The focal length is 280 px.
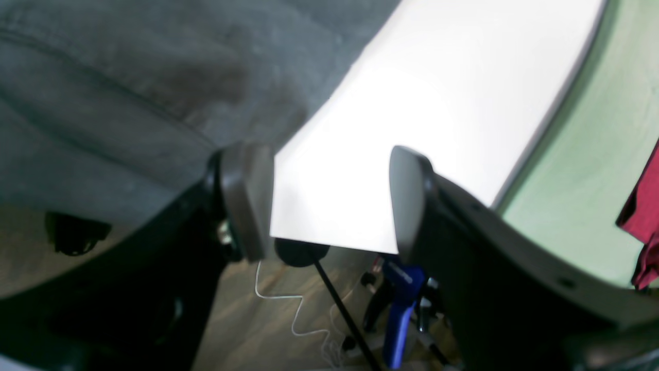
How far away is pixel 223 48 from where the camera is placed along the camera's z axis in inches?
4.49

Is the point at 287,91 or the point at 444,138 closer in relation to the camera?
the point at 287,91

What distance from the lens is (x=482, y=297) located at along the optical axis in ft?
0.22

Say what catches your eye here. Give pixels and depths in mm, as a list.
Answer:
- blue clamp (398, 293): 304 mm
- t-shirt (128, 77): 106 mm
- green floor (592, 155): 258 mm

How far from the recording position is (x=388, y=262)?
0.32 m

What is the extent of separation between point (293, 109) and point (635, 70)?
0.30 m

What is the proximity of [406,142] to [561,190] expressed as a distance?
18.9cm

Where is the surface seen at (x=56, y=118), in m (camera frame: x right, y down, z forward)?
(-0.102, -0.025, 0.103)

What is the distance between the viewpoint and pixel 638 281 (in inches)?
16.89

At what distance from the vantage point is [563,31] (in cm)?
18.8

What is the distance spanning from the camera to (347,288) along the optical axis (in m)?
1.19

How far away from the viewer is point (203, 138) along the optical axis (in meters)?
0.12

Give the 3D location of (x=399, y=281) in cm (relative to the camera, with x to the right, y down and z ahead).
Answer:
(7.4, 10.3, 30.3)

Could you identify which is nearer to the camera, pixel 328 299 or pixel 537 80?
pixel 537 80

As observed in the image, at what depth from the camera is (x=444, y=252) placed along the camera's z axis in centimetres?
7.9

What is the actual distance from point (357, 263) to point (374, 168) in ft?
3.40

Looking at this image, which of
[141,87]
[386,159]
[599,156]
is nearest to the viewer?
[141,87]

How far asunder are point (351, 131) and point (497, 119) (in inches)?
4.46
